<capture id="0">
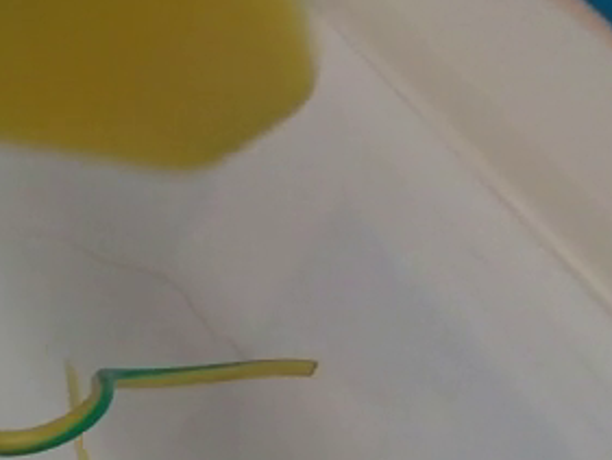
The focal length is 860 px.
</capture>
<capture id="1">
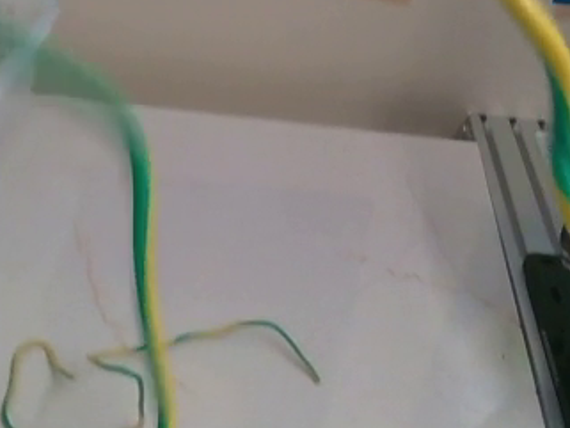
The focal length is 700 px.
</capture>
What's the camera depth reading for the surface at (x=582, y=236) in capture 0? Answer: 0.625m from the camera.
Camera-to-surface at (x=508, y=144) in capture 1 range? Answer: The surface at (x=508, y=144) in capture 1 sits about 0.676m away.
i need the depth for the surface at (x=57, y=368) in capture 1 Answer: 0.433m, roughly.
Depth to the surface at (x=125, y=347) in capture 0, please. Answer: Looks like 0.381m.
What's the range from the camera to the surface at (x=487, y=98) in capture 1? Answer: Estimated at 0.703m.
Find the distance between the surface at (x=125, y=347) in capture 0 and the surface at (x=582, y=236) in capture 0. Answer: 0.373m or so.
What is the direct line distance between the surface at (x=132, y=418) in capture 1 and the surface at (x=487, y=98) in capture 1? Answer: Looks like 0.475m.
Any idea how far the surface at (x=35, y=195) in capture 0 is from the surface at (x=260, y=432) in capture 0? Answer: They're about 0.162m apart.
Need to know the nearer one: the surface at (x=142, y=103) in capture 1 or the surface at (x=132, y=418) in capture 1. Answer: The surface at (x=132, y=418) in capture 1 is closer to the camera.
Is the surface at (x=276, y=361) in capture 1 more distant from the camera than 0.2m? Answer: Yes
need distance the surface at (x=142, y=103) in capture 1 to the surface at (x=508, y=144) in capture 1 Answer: Approximately 0.369m.
